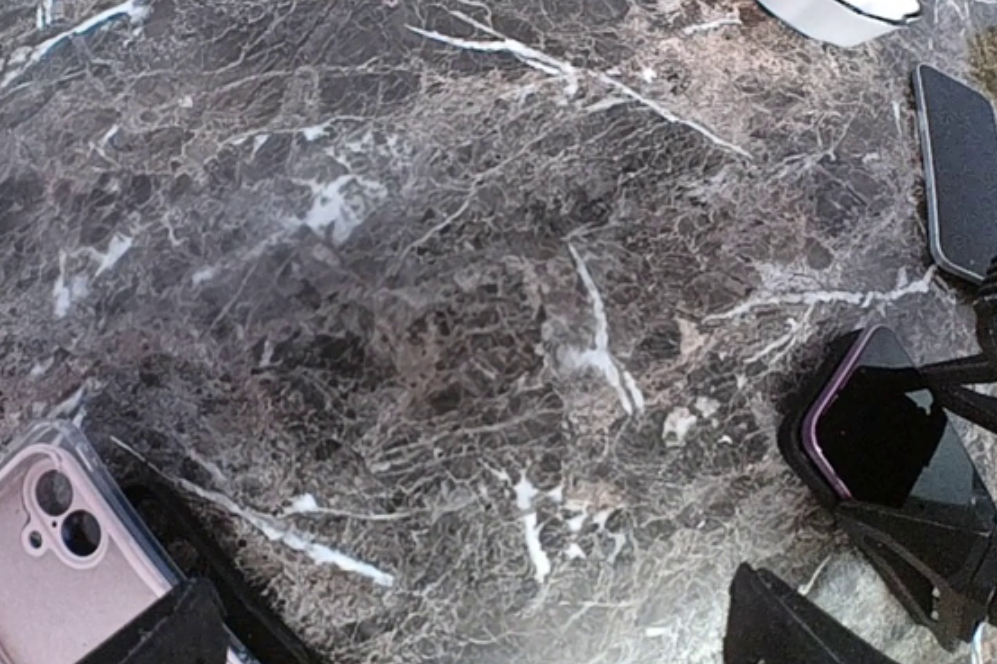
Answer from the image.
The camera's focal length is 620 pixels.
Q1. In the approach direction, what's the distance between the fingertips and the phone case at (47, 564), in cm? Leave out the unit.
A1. 4.8

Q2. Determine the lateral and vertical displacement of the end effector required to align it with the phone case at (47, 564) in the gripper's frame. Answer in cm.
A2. left: 14.4, down: 6.4

